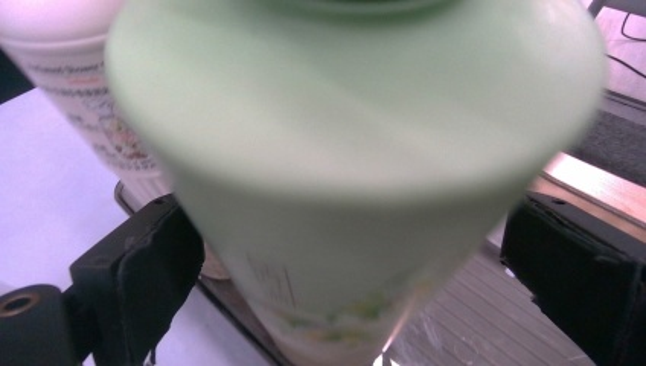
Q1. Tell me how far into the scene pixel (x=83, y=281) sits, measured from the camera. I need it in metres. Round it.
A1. approx. 0.06m

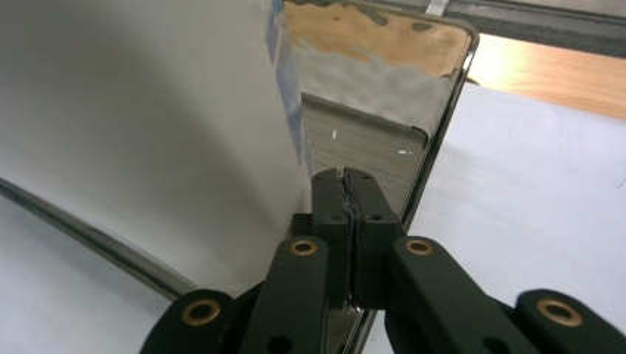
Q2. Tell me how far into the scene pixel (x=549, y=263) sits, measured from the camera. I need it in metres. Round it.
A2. approx. 0.16m

